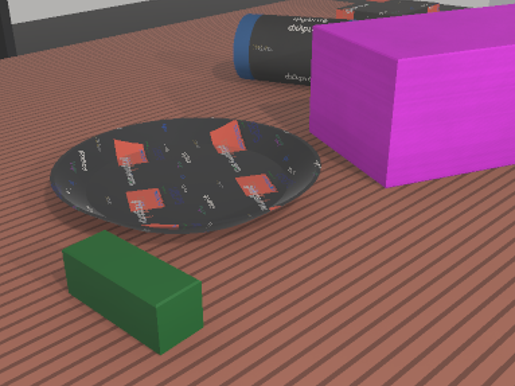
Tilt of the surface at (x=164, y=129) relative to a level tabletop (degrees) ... 37
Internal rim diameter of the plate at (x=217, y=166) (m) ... 0.154
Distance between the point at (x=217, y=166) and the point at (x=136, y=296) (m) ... 0.171
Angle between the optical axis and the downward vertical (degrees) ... 64
